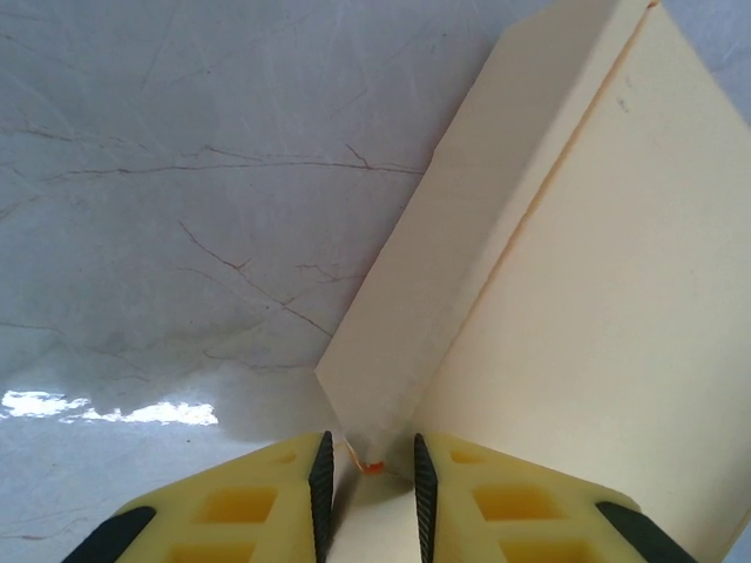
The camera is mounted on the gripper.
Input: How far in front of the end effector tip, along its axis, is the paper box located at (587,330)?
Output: 2.0 centimeters
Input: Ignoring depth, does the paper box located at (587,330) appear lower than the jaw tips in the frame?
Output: No
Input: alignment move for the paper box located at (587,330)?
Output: Right 4.8 centimeters / up 1.8 centimeters
